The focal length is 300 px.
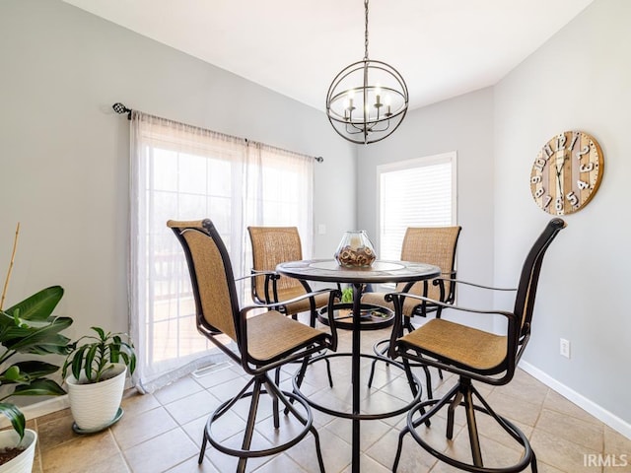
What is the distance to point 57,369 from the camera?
5.27 ft

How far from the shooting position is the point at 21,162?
5.81 feet

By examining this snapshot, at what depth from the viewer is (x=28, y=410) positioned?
1807 mm

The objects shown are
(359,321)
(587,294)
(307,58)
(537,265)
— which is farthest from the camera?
(307,58)

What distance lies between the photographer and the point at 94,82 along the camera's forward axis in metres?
2.02

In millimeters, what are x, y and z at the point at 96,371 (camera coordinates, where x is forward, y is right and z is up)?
(1822, -1348, -827)

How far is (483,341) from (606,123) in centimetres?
162

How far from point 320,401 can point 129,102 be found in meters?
2.52

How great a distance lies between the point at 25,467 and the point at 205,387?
106cm

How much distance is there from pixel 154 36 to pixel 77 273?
182 cm

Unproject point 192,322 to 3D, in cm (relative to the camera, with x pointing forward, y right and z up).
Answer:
(245, -101, -71)

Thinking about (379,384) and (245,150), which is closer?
(379,384)

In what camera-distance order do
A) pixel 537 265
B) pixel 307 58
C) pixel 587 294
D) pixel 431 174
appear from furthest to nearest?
pixel 431 174 → pixel 307 58 → pixel 587 294 → pixel 537 265

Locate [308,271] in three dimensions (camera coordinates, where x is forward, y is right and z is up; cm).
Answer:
(151, -4, -18)

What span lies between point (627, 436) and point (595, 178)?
1.51m

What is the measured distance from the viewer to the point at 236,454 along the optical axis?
4.00ft

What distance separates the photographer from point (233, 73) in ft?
9.05

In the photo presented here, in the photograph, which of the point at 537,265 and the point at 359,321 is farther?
the point at 359,321

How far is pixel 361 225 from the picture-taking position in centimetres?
417

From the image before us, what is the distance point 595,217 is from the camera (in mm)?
1921

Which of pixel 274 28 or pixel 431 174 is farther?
pixel 431 174

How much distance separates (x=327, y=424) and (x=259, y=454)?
2.23ft

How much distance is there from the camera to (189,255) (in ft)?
4.75
